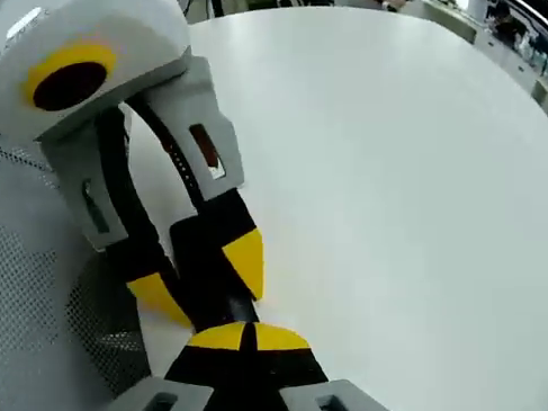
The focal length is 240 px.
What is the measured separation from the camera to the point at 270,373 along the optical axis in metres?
0.063

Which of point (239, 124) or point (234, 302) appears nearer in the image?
point (234, 302)

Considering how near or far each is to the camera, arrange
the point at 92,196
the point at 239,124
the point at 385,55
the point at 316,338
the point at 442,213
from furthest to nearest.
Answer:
the point at 385,55
the point at 239,124
the point at 442,213
the point at 316,338
the point at 92,196

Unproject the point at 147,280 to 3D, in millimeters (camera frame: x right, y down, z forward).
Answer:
(-67, 41, 111)

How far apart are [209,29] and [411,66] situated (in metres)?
0.440

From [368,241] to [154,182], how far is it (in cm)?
18.7

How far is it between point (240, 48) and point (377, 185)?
1.083 feet

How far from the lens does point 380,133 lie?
0.722 ft

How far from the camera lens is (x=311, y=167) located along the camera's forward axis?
0.653 ft

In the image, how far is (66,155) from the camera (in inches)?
2.95

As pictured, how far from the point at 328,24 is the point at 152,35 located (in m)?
0.554

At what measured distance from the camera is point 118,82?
0.059 m

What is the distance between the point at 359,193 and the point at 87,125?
0.187 m

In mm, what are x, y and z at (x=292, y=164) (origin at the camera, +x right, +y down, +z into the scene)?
(16, -34, 201)

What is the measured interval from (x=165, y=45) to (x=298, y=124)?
0.183 meters

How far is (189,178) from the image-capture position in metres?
0.104

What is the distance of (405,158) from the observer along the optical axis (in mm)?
203

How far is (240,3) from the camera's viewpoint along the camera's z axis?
5.786 ft

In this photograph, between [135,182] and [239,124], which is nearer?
[135,182]

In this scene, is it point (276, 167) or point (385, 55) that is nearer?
point (276, 167)

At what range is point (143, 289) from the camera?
0.111 metres

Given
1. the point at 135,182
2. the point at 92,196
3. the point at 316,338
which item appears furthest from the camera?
the point at 135,182

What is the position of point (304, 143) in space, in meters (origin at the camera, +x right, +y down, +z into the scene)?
(0.029, -0.057, 0.214)
